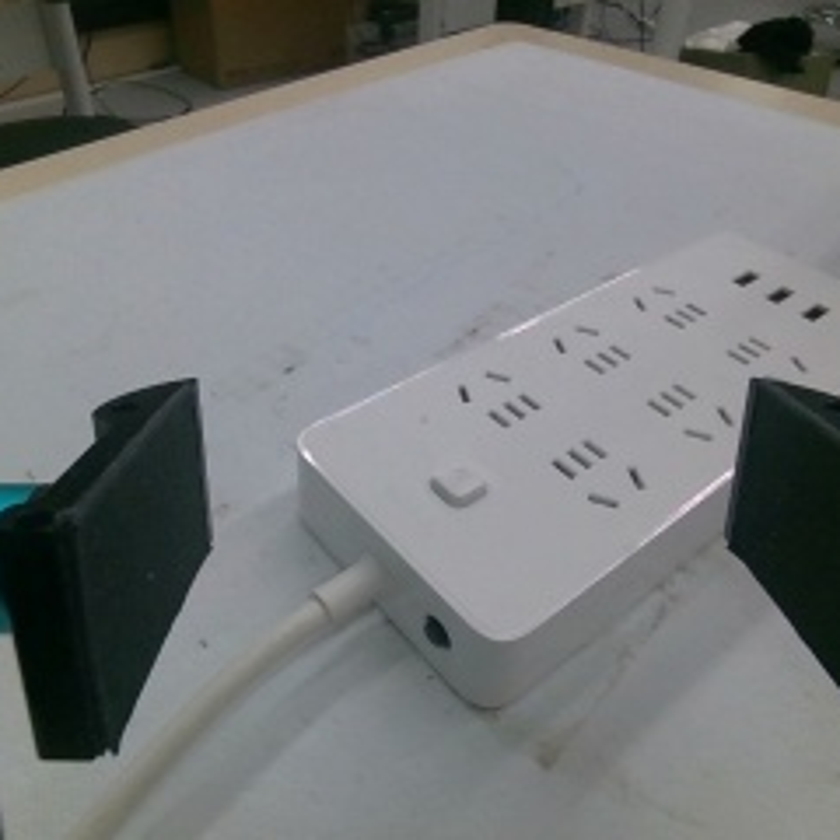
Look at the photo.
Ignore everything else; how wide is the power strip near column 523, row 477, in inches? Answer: About 4 in
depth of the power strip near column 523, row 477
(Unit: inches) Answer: About 8 in
